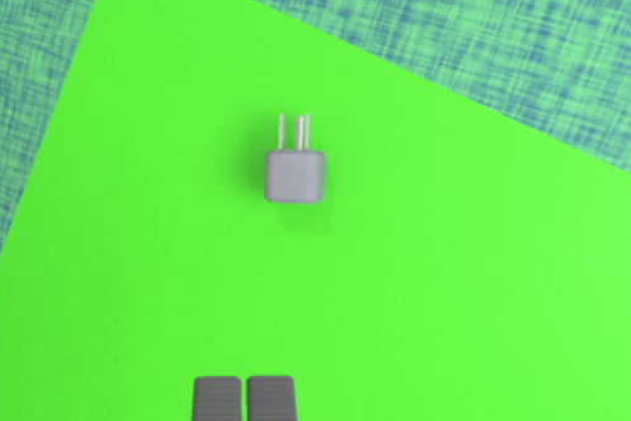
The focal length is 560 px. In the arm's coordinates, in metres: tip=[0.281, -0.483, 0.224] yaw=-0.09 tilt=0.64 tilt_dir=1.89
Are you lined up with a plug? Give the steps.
Plug: pixel (294, 168)
Going straight down, the gripper lands at: (341, 261)
Gap right in the image ~ -0.018 m
Gap up in the image ~ 0.049 m
Image right, in the arm's axes = (cos(yaw), sin(yaw)) = (cos(-0.09), sin(-0.09)) = (0.996, -0.090)
Image up, in the arm's axes = (-sin(yaw), cos(yaw)) = (0.090, 0.996)
Move = gap right * image right + gap up * image up = -0.018 * (0.996, -0.090) + 0.049 * (0.090, 0.996) = (-0.014, 0.050) m
Goal = tip + move = (0.281, -0.483) + (-0.014, 0.050) = (0.267, -0.433) m
Length of the move = sqrt((-0.014)**2 + 0.050**2) = 0.052 m
Lined up (within 0.02 m)? 0.052 >= 0.02, so no
